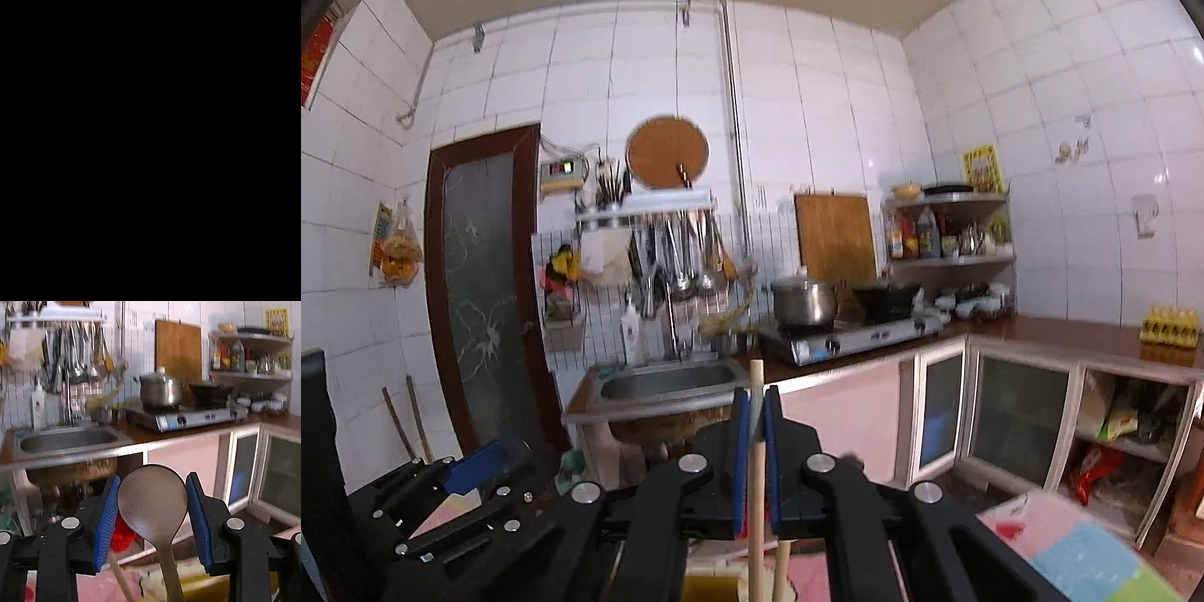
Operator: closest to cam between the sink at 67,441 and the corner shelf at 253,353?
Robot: the sink
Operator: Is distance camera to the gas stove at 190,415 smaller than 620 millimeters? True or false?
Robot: false
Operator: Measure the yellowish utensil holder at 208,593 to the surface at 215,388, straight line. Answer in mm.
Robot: around 1332 millimeters
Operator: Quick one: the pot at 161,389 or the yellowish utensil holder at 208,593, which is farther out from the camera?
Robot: the pot
